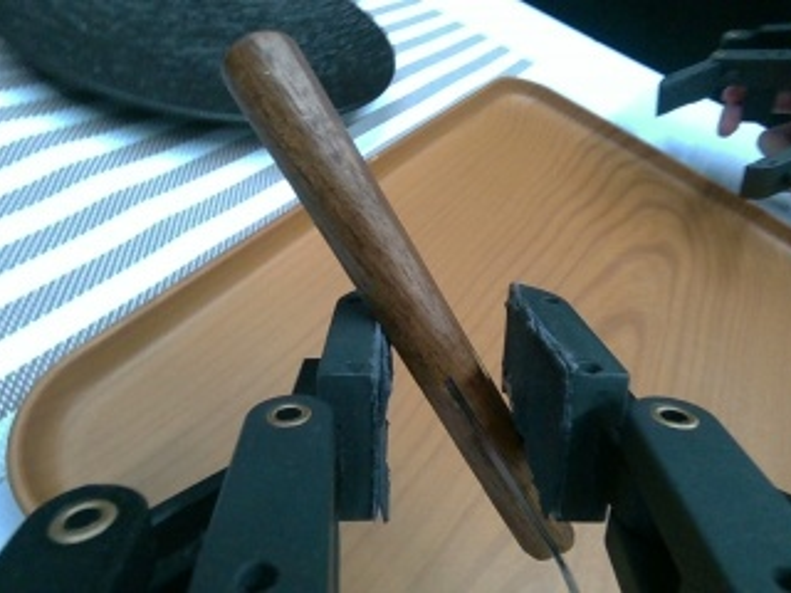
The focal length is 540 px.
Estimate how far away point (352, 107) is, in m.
0.265
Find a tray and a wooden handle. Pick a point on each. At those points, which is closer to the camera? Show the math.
Tray: at (540, 203), depth ≈ 29.4 cm
Wooden handle: at (270, 80), depth ≈ 8.0 cm
Depths: 8.0 < 29.4
Closer: wooden handle
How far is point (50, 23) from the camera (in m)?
0.252
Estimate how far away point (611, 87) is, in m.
0.450
